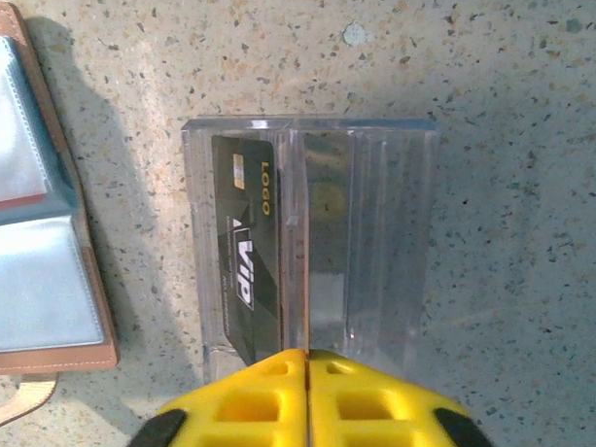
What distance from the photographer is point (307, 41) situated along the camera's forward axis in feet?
0.45

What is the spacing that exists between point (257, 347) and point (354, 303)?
0.06 meters

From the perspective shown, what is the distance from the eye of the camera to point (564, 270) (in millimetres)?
145

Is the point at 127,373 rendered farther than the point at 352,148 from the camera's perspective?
Yes

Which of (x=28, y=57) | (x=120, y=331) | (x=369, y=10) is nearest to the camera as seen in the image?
(x=369, y=10)

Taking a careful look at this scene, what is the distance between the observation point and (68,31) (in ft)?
0.50

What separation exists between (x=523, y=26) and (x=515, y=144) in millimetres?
39

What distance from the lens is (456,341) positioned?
0.524 ft

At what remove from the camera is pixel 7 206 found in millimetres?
164

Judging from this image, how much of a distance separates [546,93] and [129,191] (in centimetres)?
16.7

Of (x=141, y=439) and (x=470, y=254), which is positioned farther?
(x=470, y=254)

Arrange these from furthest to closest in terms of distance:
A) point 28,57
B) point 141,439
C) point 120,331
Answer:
point 120,331 > point 28,57 > point 141,439

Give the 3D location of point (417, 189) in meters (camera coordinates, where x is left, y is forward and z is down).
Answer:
(-0.045, 0.144, -0.013)

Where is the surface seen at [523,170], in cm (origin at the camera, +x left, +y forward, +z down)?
(-8.3, 13.8, -1.9)

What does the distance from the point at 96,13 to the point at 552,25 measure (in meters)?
0.17

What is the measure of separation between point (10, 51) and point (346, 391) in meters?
0.17

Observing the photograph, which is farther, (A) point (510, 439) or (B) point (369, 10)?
(A) point (510, 439)

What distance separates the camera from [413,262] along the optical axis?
15.2cm

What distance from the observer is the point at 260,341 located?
110mm

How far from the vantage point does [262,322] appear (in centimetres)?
10.6

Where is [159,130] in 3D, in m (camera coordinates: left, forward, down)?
(0.057, 0.157, -0.038)

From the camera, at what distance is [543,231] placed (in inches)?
5.60

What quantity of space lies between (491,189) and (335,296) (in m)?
0.07
